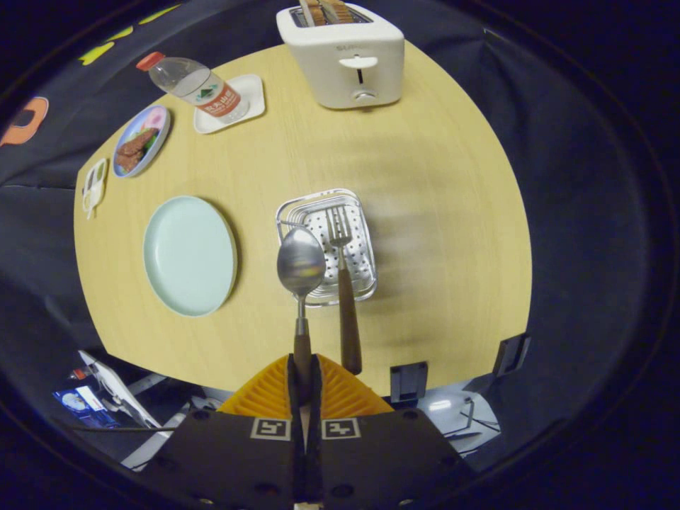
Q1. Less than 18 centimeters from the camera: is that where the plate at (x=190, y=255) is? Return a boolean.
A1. False

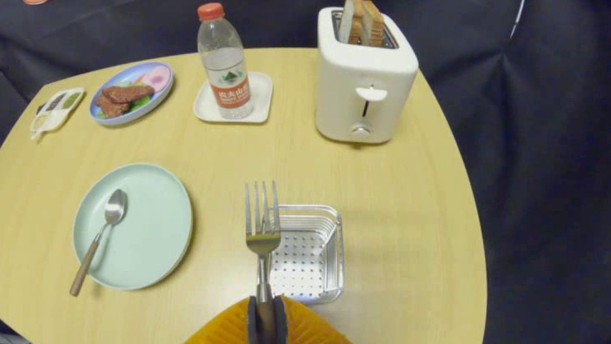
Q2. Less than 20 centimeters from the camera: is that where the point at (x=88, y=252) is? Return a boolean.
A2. False

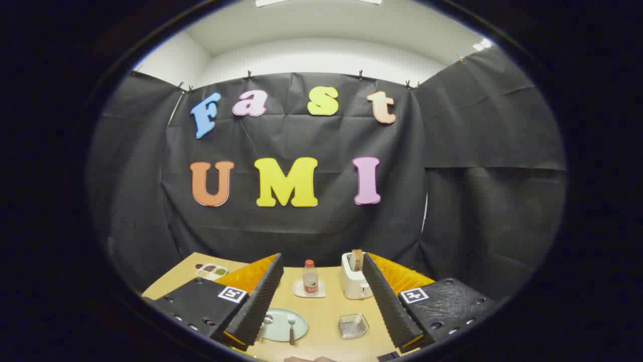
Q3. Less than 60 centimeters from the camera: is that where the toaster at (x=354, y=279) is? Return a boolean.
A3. True

